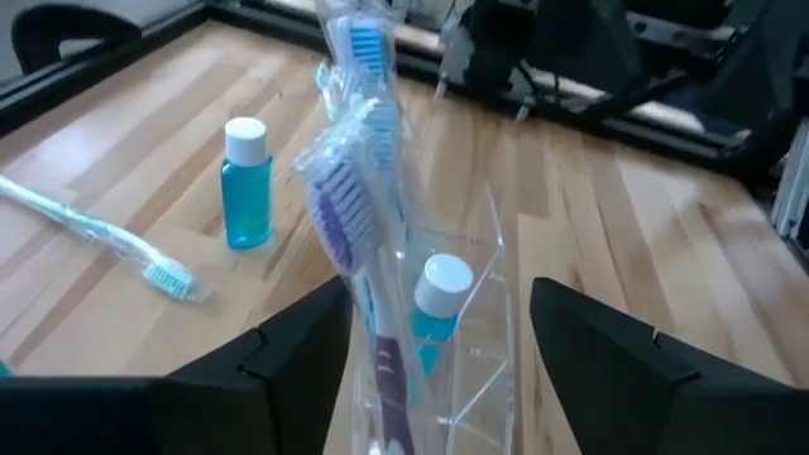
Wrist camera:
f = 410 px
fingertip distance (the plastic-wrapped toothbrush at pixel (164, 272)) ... 206 mm.
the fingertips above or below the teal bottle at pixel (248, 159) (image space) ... Below.
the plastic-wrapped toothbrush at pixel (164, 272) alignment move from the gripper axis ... Left: 156 mm / down: 51 mm.
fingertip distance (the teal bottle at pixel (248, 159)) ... 174 mm.
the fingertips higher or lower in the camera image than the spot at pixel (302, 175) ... Lower.
